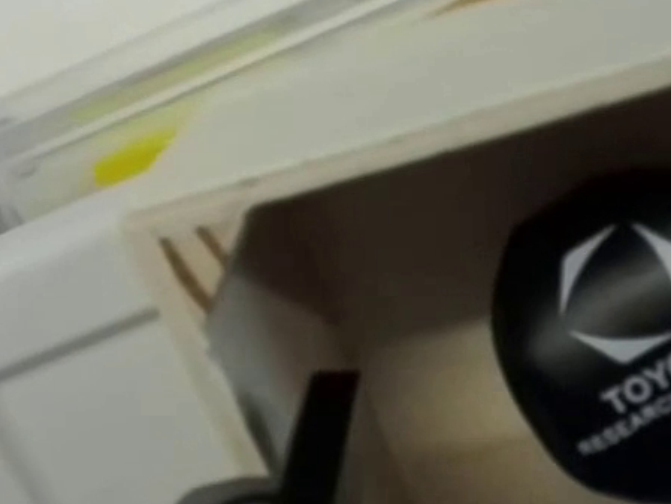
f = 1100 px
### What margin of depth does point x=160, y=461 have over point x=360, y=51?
~4.4 cm.

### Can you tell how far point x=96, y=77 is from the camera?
~33.4 cm.

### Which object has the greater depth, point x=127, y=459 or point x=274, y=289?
Point x=127, y=459.

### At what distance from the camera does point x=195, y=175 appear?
~14.8 cm.

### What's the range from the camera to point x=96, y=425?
~23.1 cm.

